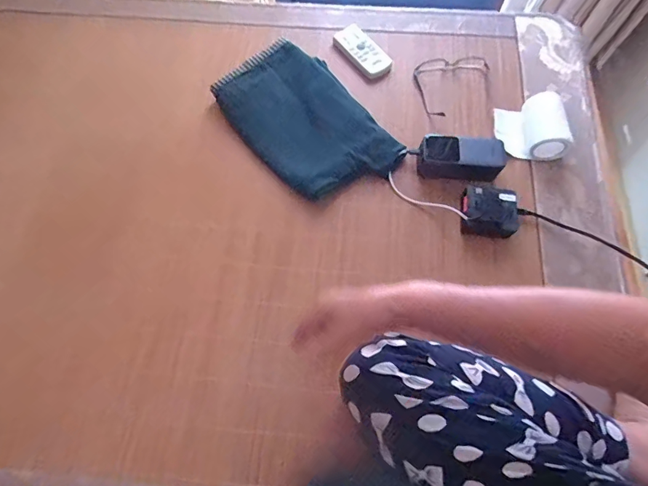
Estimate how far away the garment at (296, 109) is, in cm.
70.8
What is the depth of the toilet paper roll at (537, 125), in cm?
68.3
